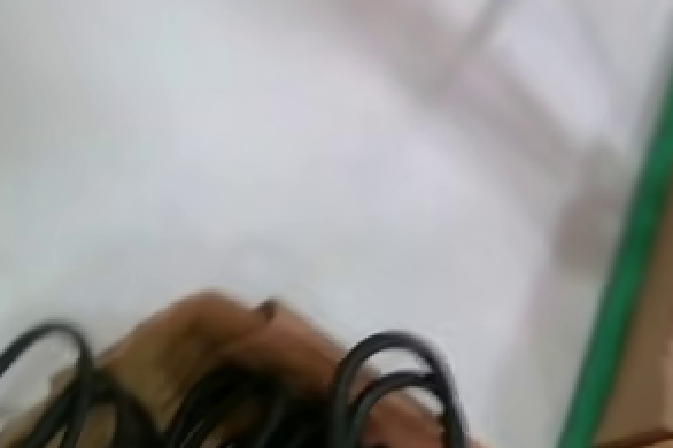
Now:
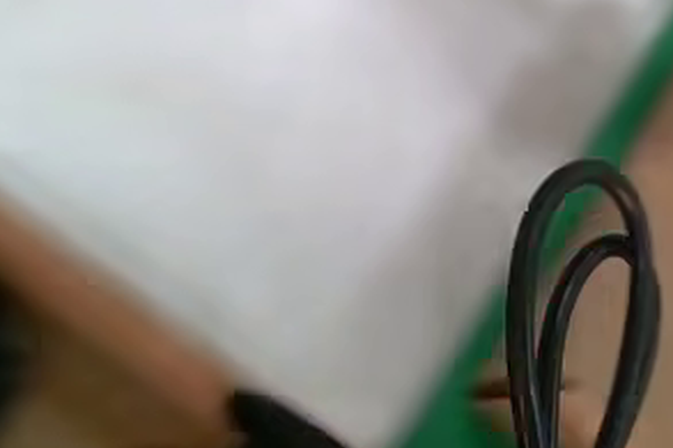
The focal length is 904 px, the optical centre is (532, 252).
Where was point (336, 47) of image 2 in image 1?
[449, 202]
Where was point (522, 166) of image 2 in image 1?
[580, 280]
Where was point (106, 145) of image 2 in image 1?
[327, 293]
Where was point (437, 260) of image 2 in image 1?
[541, 357]
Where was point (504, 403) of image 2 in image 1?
out of view
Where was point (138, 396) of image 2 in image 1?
out of view
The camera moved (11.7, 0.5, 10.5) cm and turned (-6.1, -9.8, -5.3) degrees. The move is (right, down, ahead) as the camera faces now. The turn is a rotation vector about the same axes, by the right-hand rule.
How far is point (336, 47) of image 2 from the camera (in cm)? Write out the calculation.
In image 1: (449, 202)
Lens distortion: small
With the camera's turn undone = (449, 202) rotated by (6.1, 9.8, 5.3) degrees = (613, 104)
Parallax in x = 613 − 336 = 277 px
Pixels from centre = 613 − 532 = 81 px
Depth = (focal length × move right − pixels from centre × move ahead) ÷ parallax = (904 × 11.7 − 81 × 10.5) ÷ 277 = (10576.8 − 850.5) ÷ 277 = 9726.3 ÷ 277 = 35.1 cm
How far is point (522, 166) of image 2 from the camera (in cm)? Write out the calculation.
In image 1: (580, 280)
Lens distortion: small
With the camera's turn undone = (580, 280) rotated by (6.1, 9.8, 5.3) degrees = (740, 195)
Parallax in x = 740 − 522 = 218 px
Pixels from centre = 740 − 532 = 208 px
Depth = (focal length × move right − pixels from centre × move ahead) ÷ parallax = (904 × 11.7 − 208 × 10.5) ÷ 218 = (10576.8 − 2184) ÷ 218 = 8392.8 ÷ 218 = 38.5 cm
